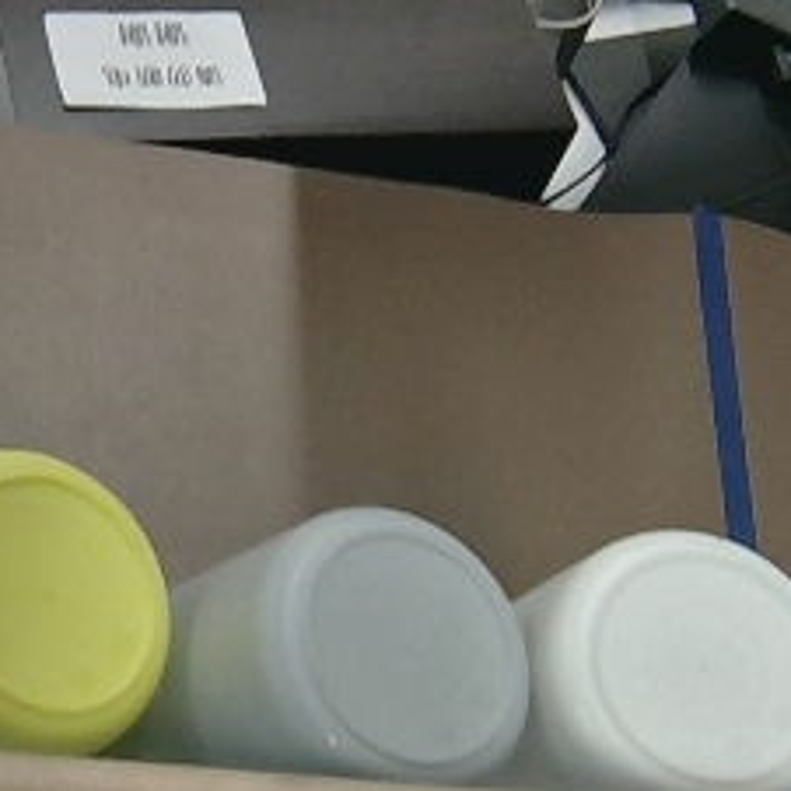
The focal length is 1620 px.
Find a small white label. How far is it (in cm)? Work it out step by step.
Location: (120, 57)
Endpoints: (54, 61), (253, 61)
Apparent span = 253 − 54 = 199 px
Physical span ≈ 7.7 cm
Depth = focal length × physical span / apparent span = 1620 × 7.7 / 199 = 62.7 cm
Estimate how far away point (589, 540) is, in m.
0.501
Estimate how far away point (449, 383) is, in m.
0.521
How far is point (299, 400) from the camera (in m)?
0.507
